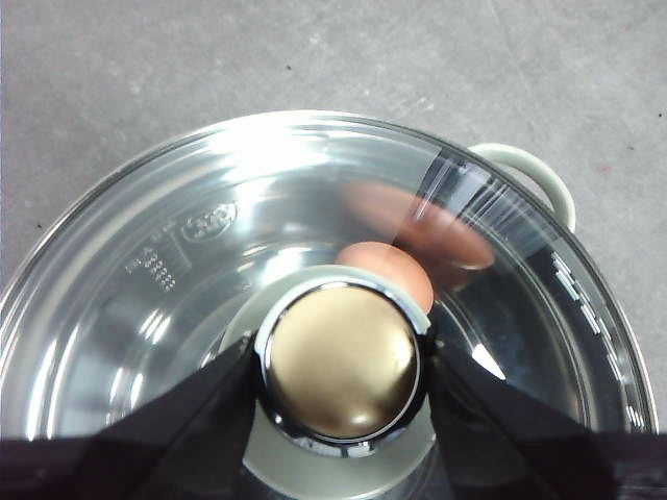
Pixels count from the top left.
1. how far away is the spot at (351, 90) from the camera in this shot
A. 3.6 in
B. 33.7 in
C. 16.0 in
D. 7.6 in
C
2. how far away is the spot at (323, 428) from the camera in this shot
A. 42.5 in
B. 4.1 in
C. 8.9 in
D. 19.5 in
B
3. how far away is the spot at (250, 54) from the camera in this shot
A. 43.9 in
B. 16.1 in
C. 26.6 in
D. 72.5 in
B
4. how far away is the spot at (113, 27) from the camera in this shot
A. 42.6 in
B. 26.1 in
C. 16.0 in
C
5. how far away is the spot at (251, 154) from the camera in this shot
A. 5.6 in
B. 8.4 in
B
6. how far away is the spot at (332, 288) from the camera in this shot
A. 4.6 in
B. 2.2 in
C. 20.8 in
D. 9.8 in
A
